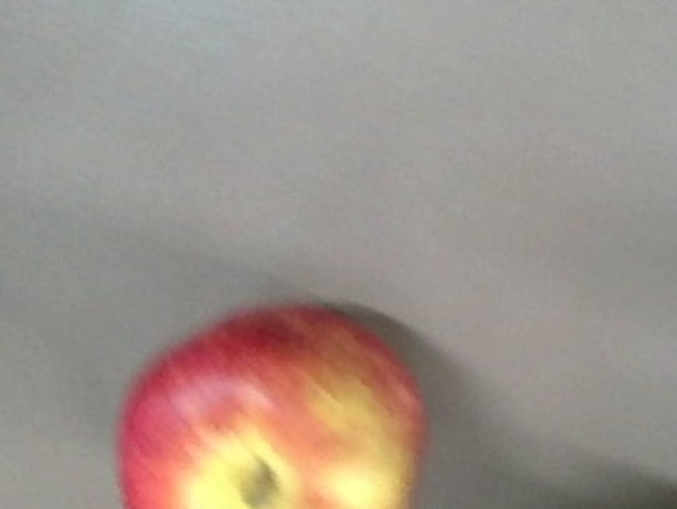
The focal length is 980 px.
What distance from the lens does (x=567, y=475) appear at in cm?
27.0

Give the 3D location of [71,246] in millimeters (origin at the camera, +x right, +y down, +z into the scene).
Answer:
(-78, -2, 287)

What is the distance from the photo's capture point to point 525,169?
0.257m

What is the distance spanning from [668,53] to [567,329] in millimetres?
77

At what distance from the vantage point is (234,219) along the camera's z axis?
0.276m

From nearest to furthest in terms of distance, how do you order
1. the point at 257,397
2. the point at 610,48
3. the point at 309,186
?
1. the point at 257,397
2. the point at 610,48
3. the point at 309,186

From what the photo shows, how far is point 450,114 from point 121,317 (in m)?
0.113

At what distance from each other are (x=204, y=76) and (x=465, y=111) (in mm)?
73

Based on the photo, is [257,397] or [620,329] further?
[620,329]

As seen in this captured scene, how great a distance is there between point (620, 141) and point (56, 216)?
16.1 centimetres

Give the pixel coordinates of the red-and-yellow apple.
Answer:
[272,457]

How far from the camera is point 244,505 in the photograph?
21.9cm

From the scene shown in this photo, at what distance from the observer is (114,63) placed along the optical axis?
0.274 m

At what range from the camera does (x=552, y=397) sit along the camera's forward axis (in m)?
0.267

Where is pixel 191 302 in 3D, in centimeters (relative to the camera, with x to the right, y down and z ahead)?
(-4.2, 1.4, 28.3)

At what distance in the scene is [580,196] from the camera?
0.256m

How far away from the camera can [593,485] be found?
0.883ft
